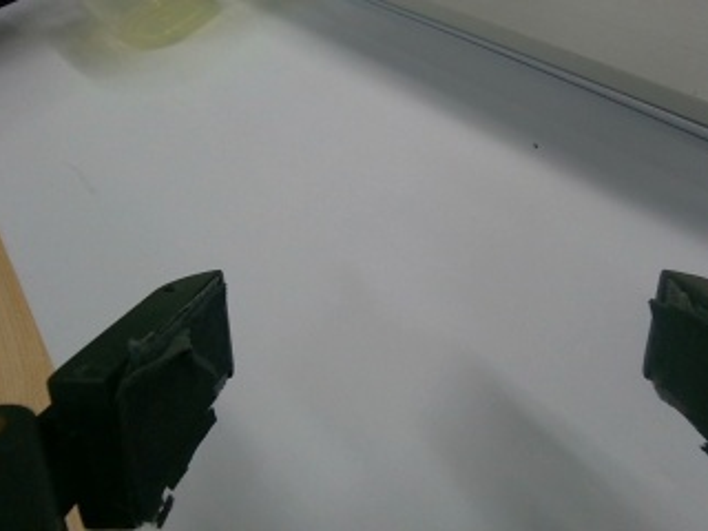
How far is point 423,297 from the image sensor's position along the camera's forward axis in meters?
0.170

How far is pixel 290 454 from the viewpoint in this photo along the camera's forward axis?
5.88 inches

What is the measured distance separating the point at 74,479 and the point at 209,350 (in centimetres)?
2.7

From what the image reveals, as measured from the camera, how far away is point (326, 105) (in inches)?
9.70

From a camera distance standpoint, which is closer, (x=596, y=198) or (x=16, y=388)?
(x=596, y=198)

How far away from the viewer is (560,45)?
0.208m

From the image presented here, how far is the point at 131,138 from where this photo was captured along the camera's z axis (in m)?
0.264

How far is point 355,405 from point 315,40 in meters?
0.220

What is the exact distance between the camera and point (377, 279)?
0.179 meters

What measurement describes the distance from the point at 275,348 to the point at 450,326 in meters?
0.062

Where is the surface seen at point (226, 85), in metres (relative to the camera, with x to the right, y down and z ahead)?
(-0.071, -0.101, 0.276)

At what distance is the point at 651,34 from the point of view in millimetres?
200

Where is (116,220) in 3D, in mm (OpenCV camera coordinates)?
(-108, -21, 229)

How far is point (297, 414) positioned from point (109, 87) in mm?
247

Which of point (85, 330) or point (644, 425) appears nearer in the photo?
point (644, 425)

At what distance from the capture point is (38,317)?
205mm

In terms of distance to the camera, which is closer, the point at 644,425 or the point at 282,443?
the point at 644,425
